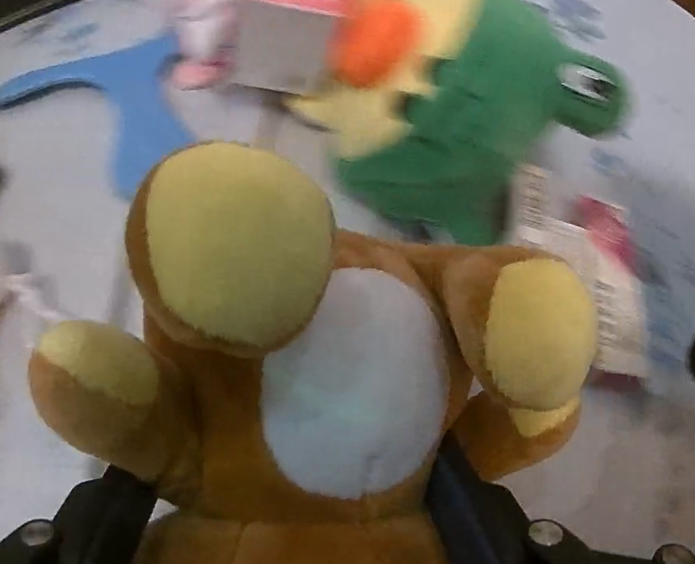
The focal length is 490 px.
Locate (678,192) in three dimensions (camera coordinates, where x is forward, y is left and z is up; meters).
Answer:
(0.269, -0.225, 0.062)

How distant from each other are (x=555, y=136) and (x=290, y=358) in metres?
0.274

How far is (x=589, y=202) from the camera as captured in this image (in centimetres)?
23.9

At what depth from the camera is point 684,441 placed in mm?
190

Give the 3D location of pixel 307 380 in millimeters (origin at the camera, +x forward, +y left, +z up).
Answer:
(82, 7, -17)

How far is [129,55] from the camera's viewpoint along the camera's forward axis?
0.322 m

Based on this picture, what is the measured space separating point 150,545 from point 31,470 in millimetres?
151

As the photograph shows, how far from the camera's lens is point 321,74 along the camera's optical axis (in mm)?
226

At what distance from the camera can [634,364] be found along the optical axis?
19.4 cm

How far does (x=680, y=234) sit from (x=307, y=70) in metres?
0.239

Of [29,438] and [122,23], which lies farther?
[122,23]

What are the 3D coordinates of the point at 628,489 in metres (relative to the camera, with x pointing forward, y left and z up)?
(0.181, -0.132, -0.090)

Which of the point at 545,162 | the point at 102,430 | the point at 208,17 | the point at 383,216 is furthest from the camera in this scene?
the point at 545,162

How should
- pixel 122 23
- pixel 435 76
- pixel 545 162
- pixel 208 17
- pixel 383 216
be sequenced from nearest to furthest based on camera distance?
pixel 435 76 < pixel 208 17 < pixel 383 216 < pixel 545 162 < pixel 122 23

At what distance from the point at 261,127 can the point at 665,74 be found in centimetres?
36.0

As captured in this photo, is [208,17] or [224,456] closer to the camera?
[224,456]

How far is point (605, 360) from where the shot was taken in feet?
0.638

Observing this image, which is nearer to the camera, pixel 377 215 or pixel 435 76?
pixel 435 76

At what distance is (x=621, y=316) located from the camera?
205mm

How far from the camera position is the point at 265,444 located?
0.083 metres

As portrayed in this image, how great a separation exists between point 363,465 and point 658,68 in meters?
0.448

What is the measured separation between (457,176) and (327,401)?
13.3 cm

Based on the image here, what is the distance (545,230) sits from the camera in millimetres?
220
